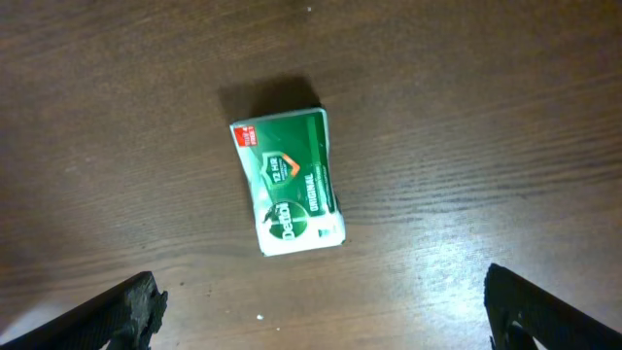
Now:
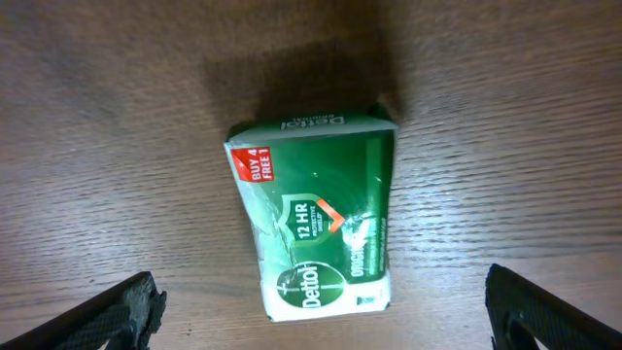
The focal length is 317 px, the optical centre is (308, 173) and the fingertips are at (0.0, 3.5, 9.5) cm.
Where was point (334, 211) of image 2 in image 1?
[293, 161]
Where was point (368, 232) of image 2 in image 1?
[316, 176]
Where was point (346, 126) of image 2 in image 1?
[295, 112]
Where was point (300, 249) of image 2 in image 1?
[276, 190]
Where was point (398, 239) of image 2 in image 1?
[353, 200]
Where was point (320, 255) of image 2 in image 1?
[288, 194]
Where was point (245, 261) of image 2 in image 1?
[247, 224]
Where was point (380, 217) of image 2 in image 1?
[322, 165]
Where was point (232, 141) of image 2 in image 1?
[234, 124]
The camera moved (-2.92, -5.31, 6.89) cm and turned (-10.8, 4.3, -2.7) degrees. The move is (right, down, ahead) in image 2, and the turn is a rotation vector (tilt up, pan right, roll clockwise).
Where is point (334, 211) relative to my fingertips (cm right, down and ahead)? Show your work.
Same point in image 1: (293, 161)
Lens distortion: small
Corrected for the turn = (293, 161) rotated by (10.8, -4.3, 2.7) degrees = (270, 98)
Disparity in y = 98 − 211 = -113 px
Pixels from centre = 98 − 173 = -75 px
Depth = (focal length × move down − pixels from centre × move ahead) ÷ disparity = (317 × (-5.31) − (-75) × 6.89) ÷ (-113) = (-1683.27 − (-516.75)) ÷ (-113) = -1166.52 ÷ (-113) = 10.3 cm
Right of the camera = (x − centre x) × depth ÷ focal length = (334 − 308) × 10.3 ÷ 317 = 0.8 cm
Down from the camera = (y − centre y) × depth ÷ focal length = (211 − 173) × 10.3 ÷ 317 = 1.2 cm
Offset = (right, down, depth) − fingertips = (0.8, 1.2, 10.3) − (0.0, 3.5, 9.5) = (0.8, -2.3, 0.8) cm
Would the fingertips close on that exact spot? no
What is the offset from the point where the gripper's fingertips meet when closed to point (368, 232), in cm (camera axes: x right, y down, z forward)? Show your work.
Same point in image 1: (316, 176)
Lens distortion: small
Corrected for the turn = (316, 176) rotated by (10.8, -4.3, 2.7) degrees = (293, 115)
Disparity in y = 115 − 232 = -117 px
Pixels from centre = 115 − 173 = -58 px
Depth = (focal length × move down − pixels from centre × move ahead) ÷ disparity = (317 × (-5.31) − (-58) × 6.89) ÷ (-117) = (-1683.27 − (-399.62)) ÷ (-117) = -1283.65 ÷ (-117) = 11.0 cm
Right of the camera = (x − centre x) × depth ÷ focal length = (368 − 308) × 11.0 ÷ 317 = 2.1 cm
Down from the camera = (y − centre y) × depth ÷ focal length = (232 − 173) × 11.0 ÷ 317 = 2.0 cm
Offset = (right, down, depth) − fingertips = (2.1, 2.0, 11.0) − (0.0, 3.5, 9.5) = (2.1, -1.5, 1.5) cm
Would the fingertips close on that exact spot? no
